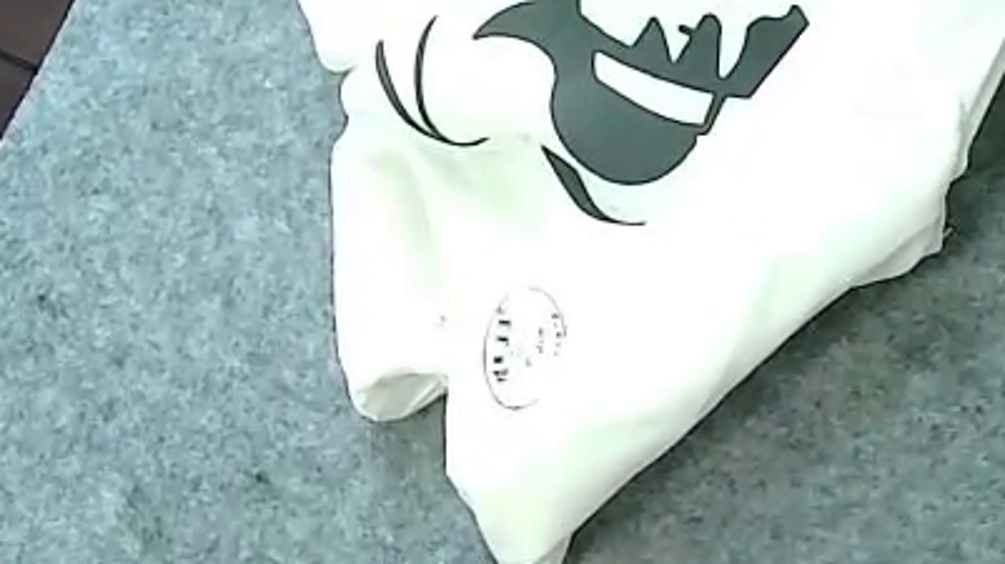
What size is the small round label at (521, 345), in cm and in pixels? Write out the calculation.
True size ~ 2.5 cm
Edges: (496, 403), (545, 293)
Apparent size = sqrt((545 - 496)**2 + (403 - 293)**2) = 120 px
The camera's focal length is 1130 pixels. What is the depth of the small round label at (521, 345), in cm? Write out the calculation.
Distance from the camera = focal length * true size / apparent size = 1130 * 2.5 / 120 = 23.5 cm
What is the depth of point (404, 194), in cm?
25.3
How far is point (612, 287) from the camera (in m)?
0.231
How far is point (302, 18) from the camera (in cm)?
27.9
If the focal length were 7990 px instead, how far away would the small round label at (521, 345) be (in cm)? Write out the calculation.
Distance from the camera = focal length * true size / apparent size = 7990 * 2.5 / 120 = 166.5 cm
